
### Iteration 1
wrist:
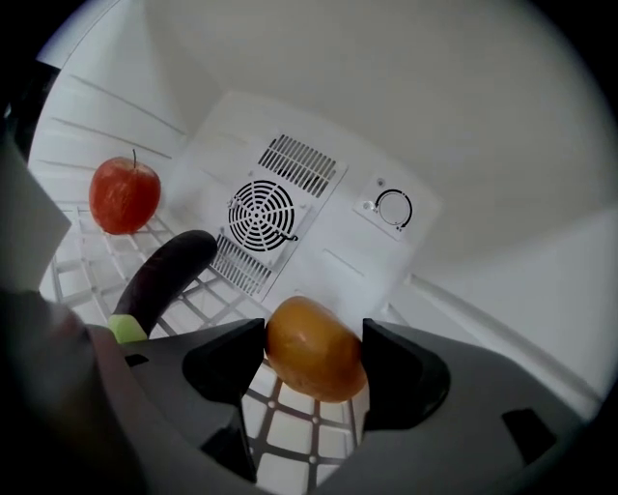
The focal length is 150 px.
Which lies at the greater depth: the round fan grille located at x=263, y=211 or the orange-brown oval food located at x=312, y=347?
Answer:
the round fan grille
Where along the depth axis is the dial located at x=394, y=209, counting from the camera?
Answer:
14.7 cm
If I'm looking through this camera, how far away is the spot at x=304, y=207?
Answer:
15.7 cm

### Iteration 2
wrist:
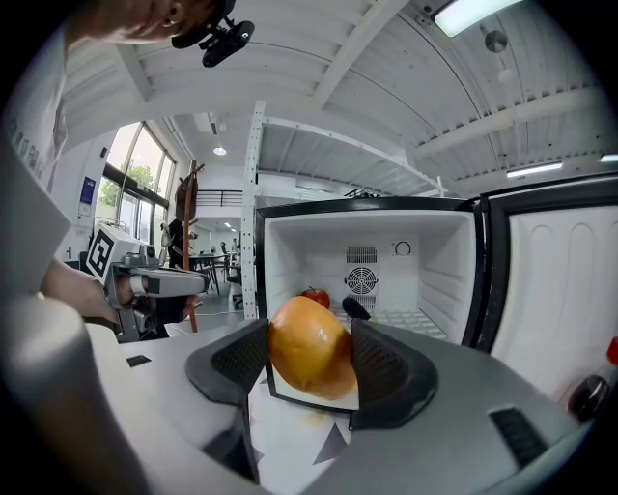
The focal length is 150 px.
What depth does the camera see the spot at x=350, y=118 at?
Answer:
145.1 cm
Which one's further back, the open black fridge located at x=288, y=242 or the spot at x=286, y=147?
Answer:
the spot at x=286, y=147
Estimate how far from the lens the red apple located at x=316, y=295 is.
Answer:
34.1 cm
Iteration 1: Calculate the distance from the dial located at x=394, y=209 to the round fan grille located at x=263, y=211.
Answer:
14.6 cm
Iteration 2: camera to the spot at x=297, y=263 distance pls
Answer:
40.6 cm
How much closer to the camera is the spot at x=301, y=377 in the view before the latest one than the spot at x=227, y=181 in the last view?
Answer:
549.6 cm
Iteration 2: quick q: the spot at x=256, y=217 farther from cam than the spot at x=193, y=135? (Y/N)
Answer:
N
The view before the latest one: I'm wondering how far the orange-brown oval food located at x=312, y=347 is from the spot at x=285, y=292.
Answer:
9.9 cm
